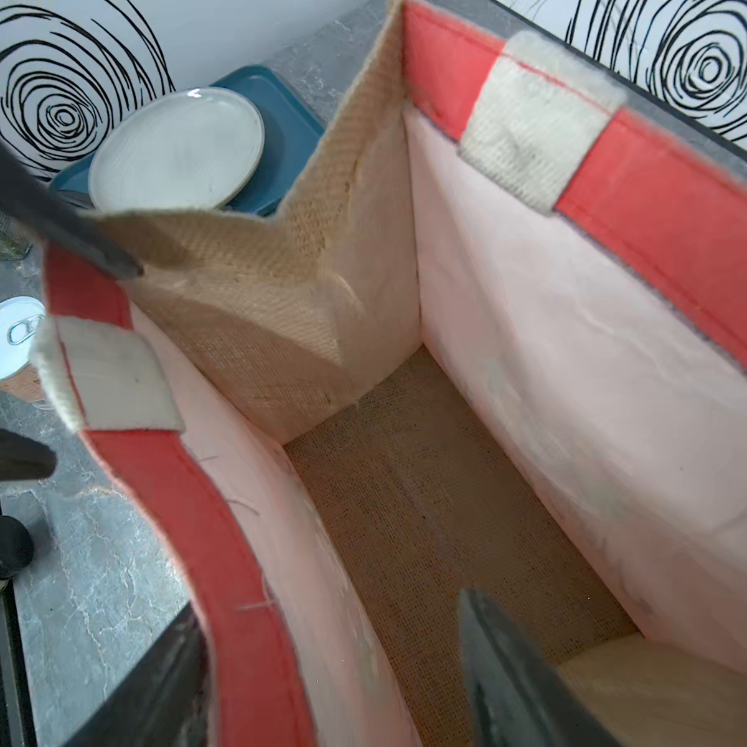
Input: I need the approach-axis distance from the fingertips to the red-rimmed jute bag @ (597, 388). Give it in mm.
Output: The red-rimmed jute bag @ (597, 388) is 82 mm ahead.
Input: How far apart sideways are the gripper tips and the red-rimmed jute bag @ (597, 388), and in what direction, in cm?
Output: Just about 9.9 cm right.
